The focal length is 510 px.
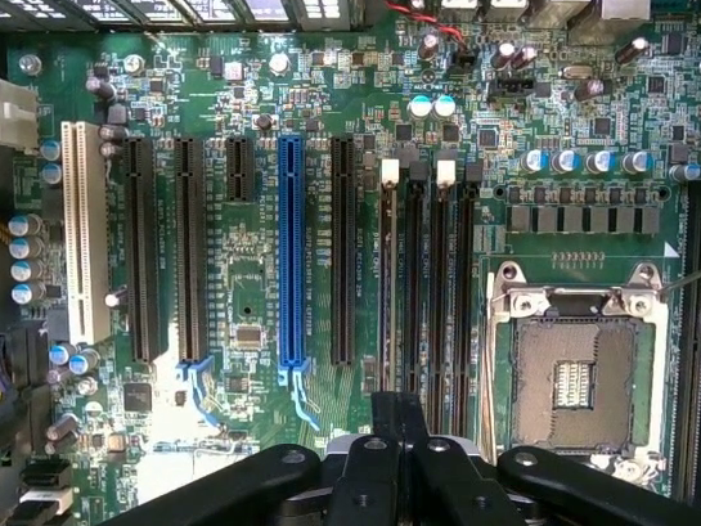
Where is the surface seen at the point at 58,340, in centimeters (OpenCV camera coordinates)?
(-12.0, 3.2, 20.9)

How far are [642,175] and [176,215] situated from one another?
0.614 feet

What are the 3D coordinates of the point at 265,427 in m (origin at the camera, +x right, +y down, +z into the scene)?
(-0.036, 0.070, 0.215)

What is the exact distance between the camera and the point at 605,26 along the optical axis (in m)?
0.175

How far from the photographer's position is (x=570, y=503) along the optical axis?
0.303 ft

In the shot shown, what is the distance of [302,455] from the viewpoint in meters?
0.103

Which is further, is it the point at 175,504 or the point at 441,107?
the point at 441,107

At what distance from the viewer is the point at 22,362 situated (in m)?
0.198

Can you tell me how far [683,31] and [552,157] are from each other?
0.071m

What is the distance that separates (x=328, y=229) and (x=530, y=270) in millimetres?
84

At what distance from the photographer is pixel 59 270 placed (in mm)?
210

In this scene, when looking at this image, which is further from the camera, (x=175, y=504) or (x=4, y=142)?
(x=4, y=142)

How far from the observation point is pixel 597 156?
0.194 meters

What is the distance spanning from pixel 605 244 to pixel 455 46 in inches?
3.92

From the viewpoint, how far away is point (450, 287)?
205mm

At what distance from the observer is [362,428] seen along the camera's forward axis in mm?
214

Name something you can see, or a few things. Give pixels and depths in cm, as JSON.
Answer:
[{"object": "open processor socket", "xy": [583, 377], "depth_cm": 20.8}]
